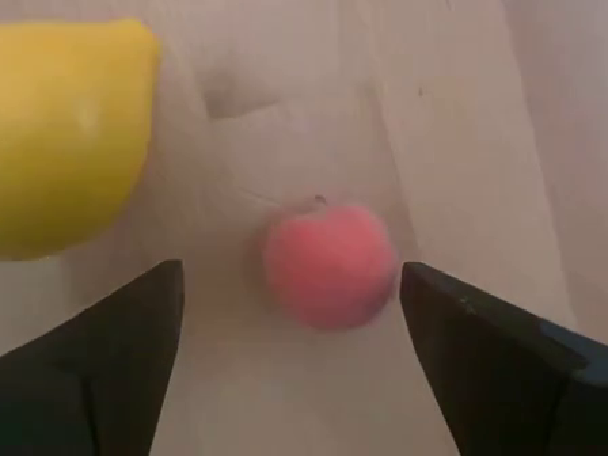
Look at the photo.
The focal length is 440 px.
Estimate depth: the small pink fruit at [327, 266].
109 millimetres
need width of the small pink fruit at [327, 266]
34 millimetres
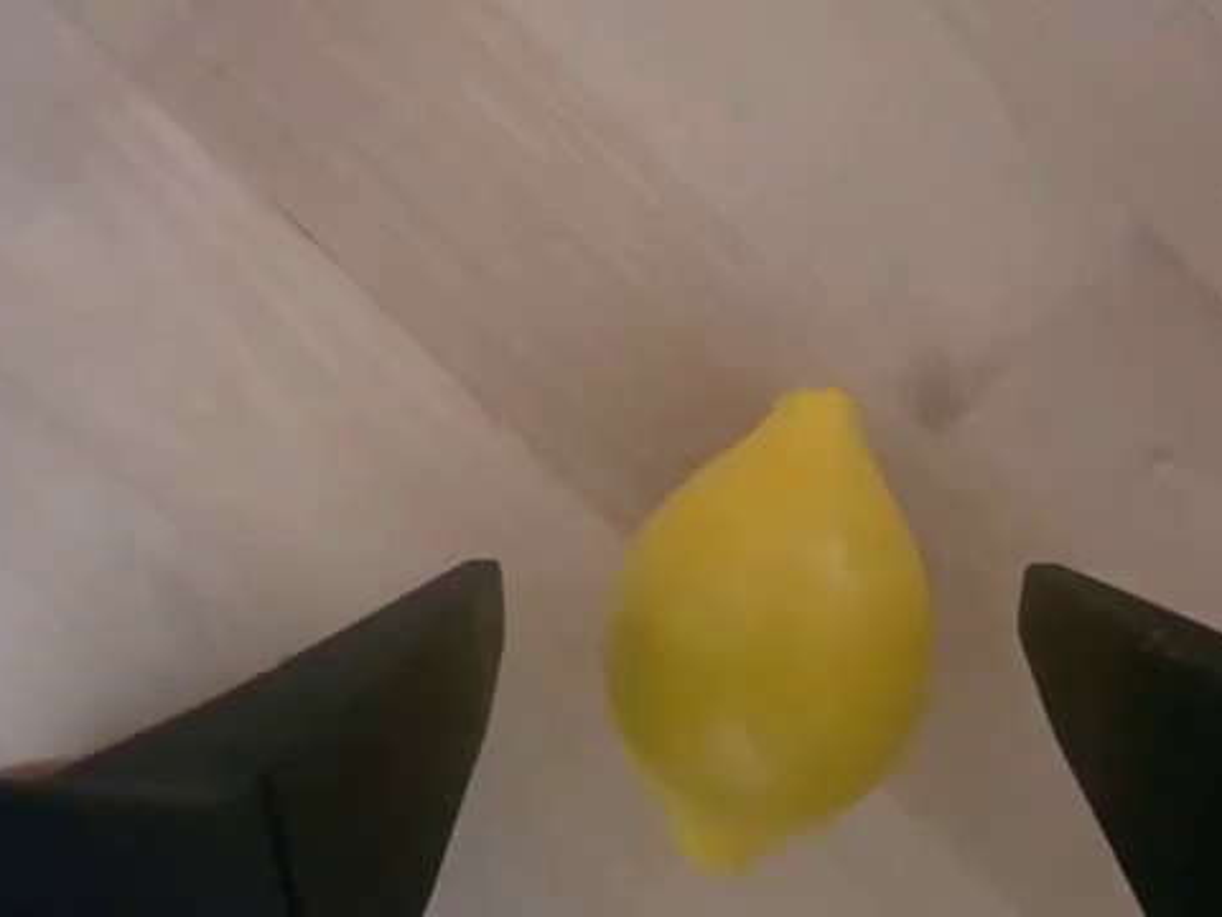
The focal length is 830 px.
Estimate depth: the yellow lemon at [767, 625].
99 millimetres
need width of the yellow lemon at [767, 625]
45 millimetres
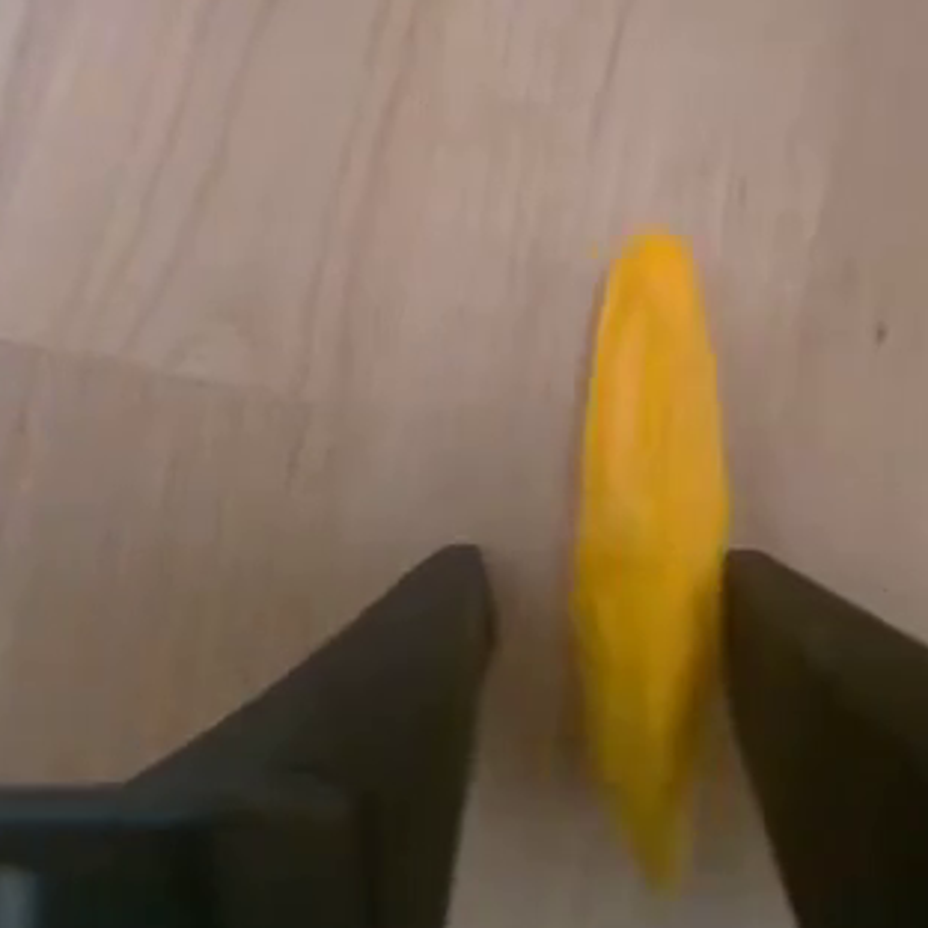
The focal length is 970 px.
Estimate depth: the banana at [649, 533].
97 millimetres
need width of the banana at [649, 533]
15 millimetres
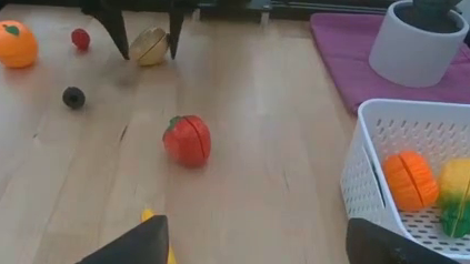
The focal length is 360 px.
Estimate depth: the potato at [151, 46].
446 millimetres
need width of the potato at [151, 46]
45 millimetres
